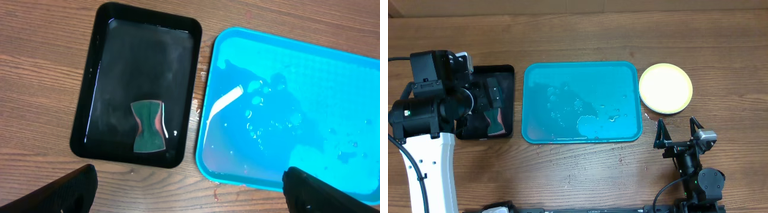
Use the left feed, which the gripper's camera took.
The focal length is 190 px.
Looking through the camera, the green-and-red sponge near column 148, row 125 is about 13.2 inches away.
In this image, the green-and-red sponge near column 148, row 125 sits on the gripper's left.
